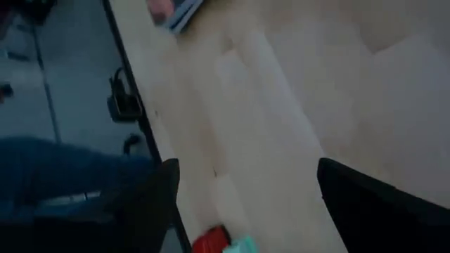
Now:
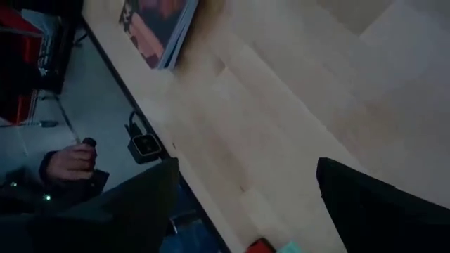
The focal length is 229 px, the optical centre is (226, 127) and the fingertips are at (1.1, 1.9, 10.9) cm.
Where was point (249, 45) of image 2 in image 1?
[261, 30]
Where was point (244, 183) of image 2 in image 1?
[218, 169]
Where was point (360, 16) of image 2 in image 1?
[379, 34]
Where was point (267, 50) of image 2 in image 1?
[279, 41]
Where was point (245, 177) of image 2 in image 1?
[221, 163]
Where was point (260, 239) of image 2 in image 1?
[219, 226]
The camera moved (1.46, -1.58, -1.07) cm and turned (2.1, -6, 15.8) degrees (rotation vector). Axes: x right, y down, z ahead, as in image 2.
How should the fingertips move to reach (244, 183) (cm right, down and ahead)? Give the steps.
Match in image 1: (218, 169)
Lens distortion: small
With the camera's turn undone = (218, 169) rotated by (-2.1, 6, -15.8) degrees = (255, 175)
Disparity in x = 255 − 244 = 11 px
Pixels from centre = 255 − 226 = 29 px
Depth = (focal length × move right − pixels from centre × move ahead) ÷ disparity = (229 × 1.46 − 29 × (-1.07)) ÷ 11 = (334.34 − (-31.03)) ÷ 11 = 365.37 ÷ 11 = 33.2 cm
Right of the camera = (x − centre x) × depth ÷ focal length = (244 − 226) × 33.2 ÷ 229 = 2.6 cm
Down from the camera = (y − centre y) × depth ÷ focal length = (183 − 127) × 33.2 ÷ 229 = 8.1 cm
Offset = (right, down, depth) − fingertips = (2.6, 8.1, 33.2) − (1.1, 1.9, 10.9) = (1.5, 6.2, 22.3) cm
Between the fingers? no
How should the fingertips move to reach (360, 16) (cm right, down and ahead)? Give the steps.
Match in image 1: (379, 34)
Lens distortion: small
With the camera's turn undone = (379, 34) rotated by (-2.1, 6, -15.8) degrees = (380, -6)
Disparity in y = -6 − 16 = -22 px
Pixels from centre = -6 − 127 = -133 px
Depth = (focal length × move down − pixels from centre × move ahead) ÷ disparity = (229 × (-1.58) − (-133) × (-1.07)) ÷ (-22) = (-361.82 − 142.31) ÷ (-22) = -504.13 ÷ (-22) = 22.9 cm
Right of the camera ≈ 13.6 cm
Down from the camera ≈ -11.3 cm
Offset = (right, down, depth) − fingertips = (13.6, -11.3, 22.9) − (1.1, 1.9, 10.9) = (12.5, -13.2, 12.0) cm
Between the fingers? no
